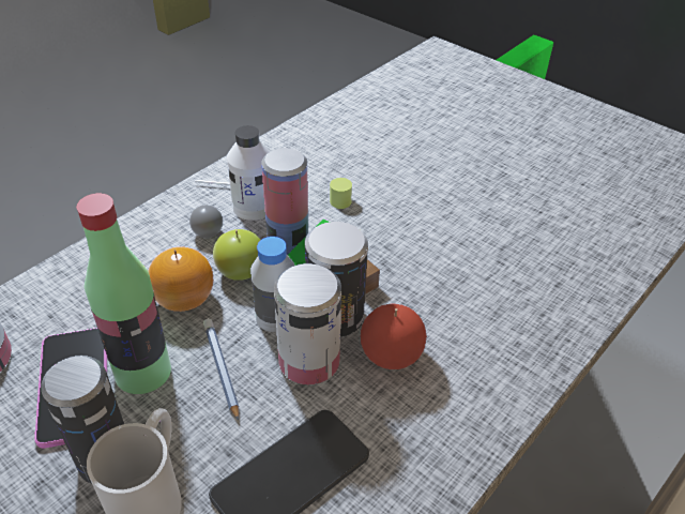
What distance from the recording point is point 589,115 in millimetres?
1146

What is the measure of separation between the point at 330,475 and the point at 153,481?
171mm

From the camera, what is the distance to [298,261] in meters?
0.838

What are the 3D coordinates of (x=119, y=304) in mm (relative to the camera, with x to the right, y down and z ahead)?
(-204, 44, 644)

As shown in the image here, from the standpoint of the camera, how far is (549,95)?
118.8cm

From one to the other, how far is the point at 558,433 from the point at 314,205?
1108 millimetres

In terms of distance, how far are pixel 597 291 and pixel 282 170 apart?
1.333ft

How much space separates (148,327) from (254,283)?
12.8cm

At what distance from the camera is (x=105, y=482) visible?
622 millimetres

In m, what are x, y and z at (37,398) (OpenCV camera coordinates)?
(-0.313, 0.146, 0.722)

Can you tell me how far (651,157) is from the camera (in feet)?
3.489

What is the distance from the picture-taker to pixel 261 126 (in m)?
2.733

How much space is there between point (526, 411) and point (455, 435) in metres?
0.082

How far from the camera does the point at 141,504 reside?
0.582 meters

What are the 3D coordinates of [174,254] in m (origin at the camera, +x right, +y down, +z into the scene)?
(-0.186, -0.003, 0.784)

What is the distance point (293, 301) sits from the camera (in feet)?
2.202

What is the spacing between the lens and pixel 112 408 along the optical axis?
611 mm

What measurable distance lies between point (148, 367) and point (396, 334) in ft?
0.836
